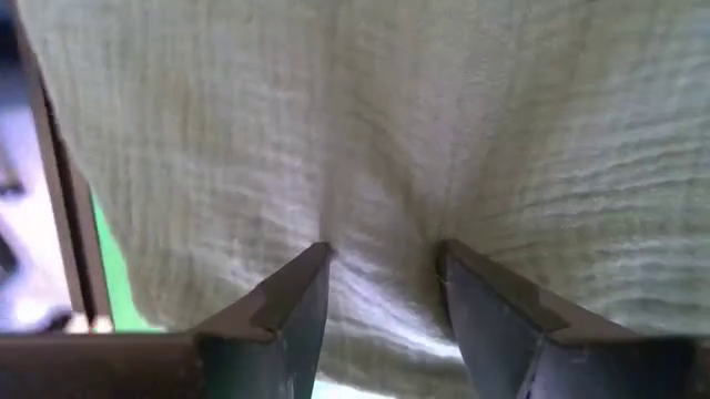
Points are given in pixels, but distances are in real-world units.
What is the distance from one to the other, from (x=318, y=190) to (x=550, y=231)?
0.218 feet

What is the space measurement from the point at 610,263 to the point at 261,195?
10.3 cm

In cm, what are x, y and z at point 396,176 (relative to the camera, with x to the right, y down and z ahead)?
(1.2, -0.7, 10.4)

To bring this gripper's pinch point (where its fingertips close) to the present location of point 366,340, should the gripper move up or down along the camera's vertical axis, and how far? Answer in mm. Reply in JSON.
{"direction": "down", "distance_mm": 27}

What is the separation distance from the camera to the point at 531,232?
10.0cm

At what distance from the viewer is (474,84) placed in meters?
0.096

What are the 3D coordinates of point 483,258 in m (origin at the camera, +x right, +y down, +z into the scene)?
(0.032, 0.014, 0.089)

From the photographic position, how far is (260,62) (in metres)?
0.103

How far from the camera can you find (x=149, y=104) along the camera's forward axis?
0.363ft

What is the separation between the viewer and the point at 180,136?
0.365 feet

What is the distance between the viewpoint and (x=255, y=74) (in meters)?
0.104

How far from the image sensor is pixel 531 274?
10.2 centimetres

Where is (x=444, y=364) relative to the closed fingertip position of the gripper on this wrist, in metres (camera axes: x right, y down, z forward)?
(0.019, 0.034, 0.007)

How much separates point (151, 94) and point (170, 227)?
43 mm

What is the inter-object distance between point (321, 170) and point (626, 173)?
0.269ft

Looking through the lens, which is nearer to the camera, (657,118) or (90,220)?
(657,118)

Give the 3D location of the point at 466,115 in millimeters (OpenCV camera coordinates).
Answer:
(31, -23, 98)

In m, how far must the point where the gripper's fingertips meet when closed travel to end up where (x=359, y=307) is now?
0.018

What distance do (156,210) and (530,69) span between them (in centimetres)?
12.0

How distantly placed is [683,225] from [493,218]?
4.7 cm

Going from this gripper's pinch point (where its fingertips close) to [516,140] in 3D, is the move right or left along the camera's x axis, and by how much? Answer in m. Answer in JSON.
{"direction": "right", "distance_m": 0.033}

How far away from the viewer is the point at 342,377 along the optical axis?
0.118 meters

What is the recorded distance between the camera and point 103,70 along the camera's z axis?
11.1cm

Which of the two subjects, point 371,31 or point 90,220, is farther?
point 90,220

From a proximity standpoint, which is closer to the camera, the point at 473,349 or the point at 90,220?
the point at 473,349
